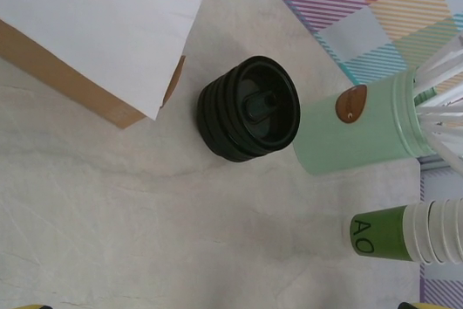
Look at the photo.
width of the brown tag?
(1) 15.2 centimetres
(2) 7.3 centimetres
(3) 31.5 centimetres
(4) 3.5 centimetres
4
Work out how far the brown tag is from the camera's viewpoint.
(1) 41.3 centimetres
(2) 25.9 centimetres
1
